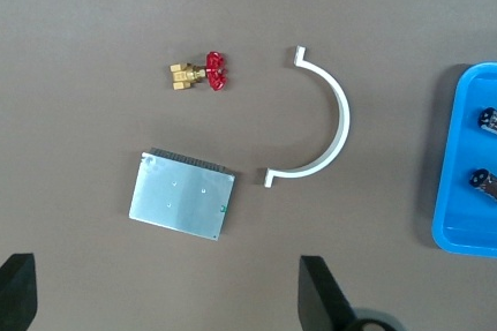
Operator: Is the small grey metal box at (182,193) over 10cm across? (yes/no)
Robot: Yes.
Operator: To land on the red valve at (216,60), should the dark electrolytic capacitor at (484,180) move up or down on screen?
Robot: Up.
Operator: When the white C-shaped clamp is moved to the dark electrolytic capacitor, does it go right or left in the photo?
Robot: Right.
Operator: For the white C-shaped clamp to end up at the red-handled brass valve at (187,74), does it shift right or left?
Robot: Left.
Operator: Someone wants to drag the dark electrolytic capacitor to the small grey metal box at (182,193). Do they drag it right or left in the picture?
Robot: Left.
